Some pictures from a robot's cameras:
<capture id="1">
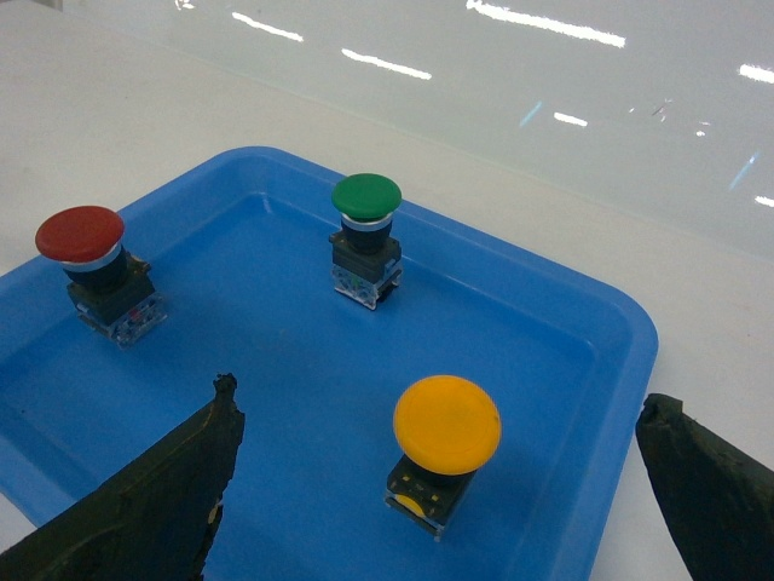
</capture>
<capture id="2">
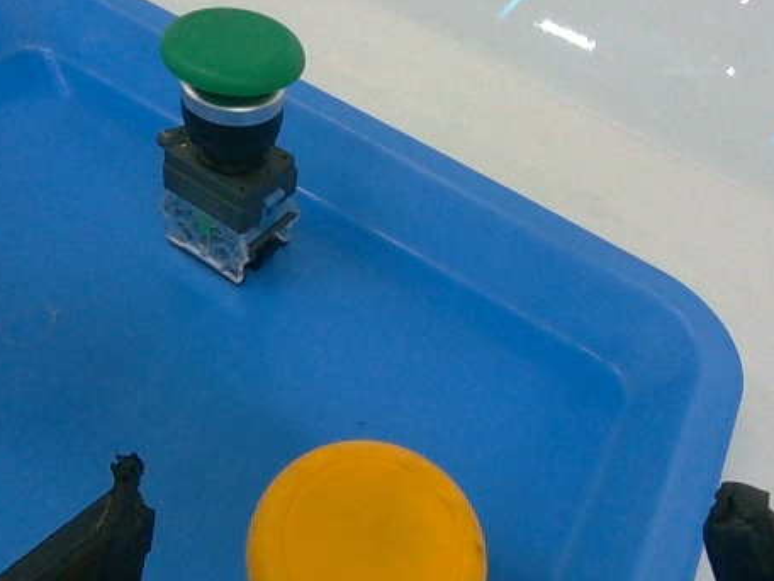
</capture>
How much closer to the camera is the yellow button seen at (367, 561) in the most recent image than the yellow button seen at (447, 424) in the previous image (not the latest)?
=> 6.6 centimeters
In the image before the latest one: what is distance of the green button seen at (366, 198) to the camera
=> Roughly 25.6 centimeters
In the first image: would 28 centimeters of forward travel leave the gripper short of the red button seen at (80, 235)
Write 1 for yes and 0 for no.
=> 0
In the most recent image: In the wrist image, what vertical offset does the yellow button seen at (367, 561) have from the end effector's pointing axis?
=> Down: 0.8 centimeters
